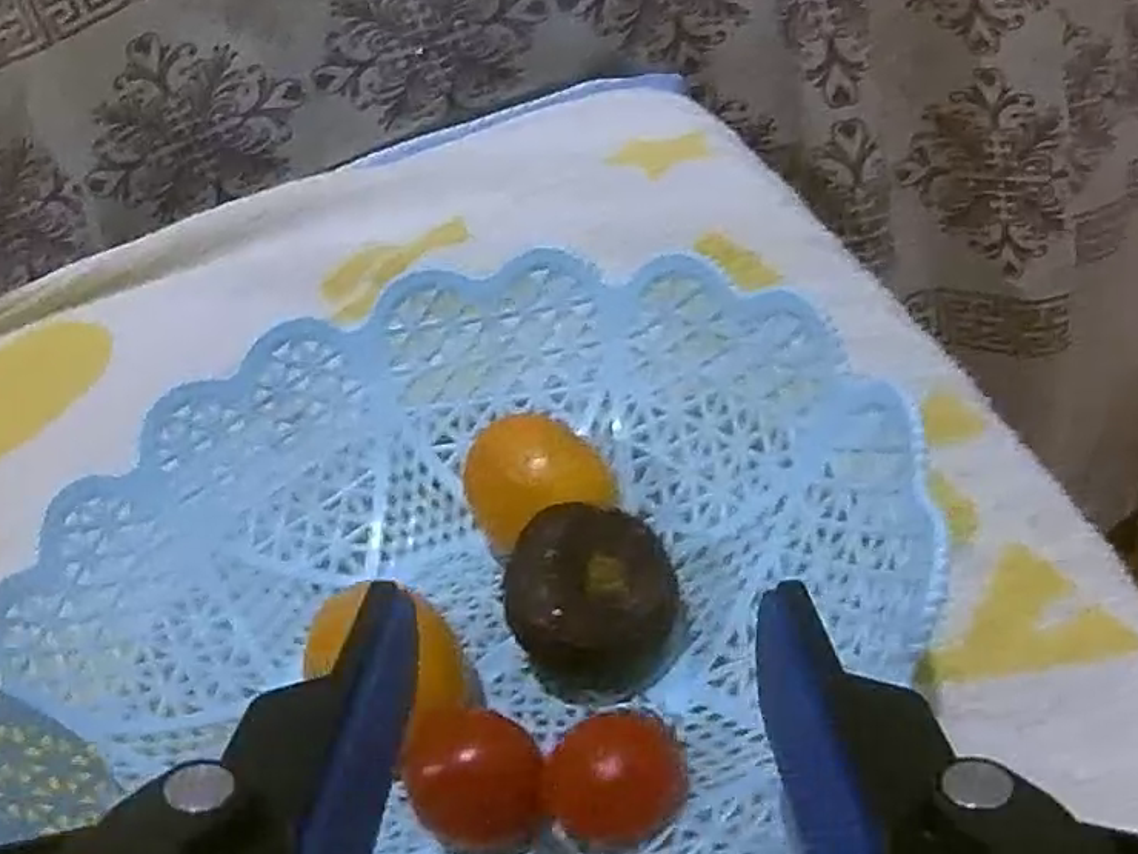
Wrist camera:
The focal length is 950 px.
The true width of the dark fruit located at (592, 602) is 0.04 m.
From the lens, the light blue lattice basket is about 0.24 m away.
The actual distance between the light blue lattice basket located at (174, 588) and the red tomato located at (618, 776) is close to 0.14 m.
